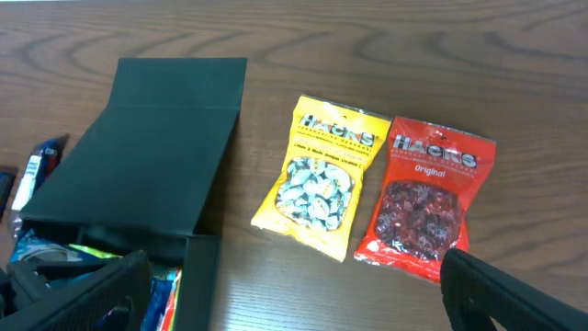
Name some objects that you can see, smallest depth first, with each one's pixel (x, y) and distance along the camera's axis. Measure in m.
red candy bag: [434, 173]; 0.316 m
yellow candy bag: [314, 199]; 0.332 m
dark blue wrapped packet: [46, 156]; 0.400 m

